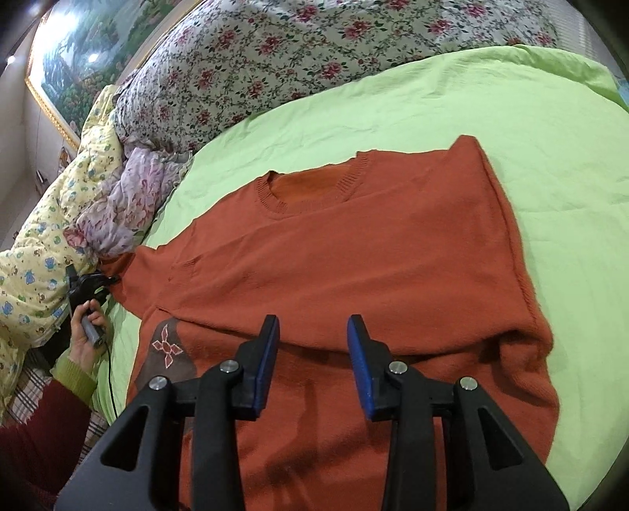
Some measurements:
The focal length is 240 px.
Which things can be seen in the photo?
Sweater, green sheet, floral bedding, gold-framed picture, hand, black handheld device, gripper jaws

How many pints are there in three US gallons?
There are 24 pints in three US gallons.

For this image, determine the depth of the rust-orange knit sweater at pixel <354, 256>. [cm] No need to be exact.
About 20 centimeters.

Let me know the depth of the point at <296, 304>. [cm] No need to be exact.
The camera is 19 centimeters from the point at <296, 304>.

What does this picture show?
A robot-style gripper is over a rust-orange sweater laid on a bed with a light green sheet, while a person's hand holds a black handheld device at the left.

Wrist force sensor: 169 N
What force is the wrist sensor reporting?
The wrist sensor is reporting 169 N.

Which is closer to the camera if you compare the pink floral cloth at pixel <130, 204> and the point at <465, 174>?
Should be the point at <465, 174>.

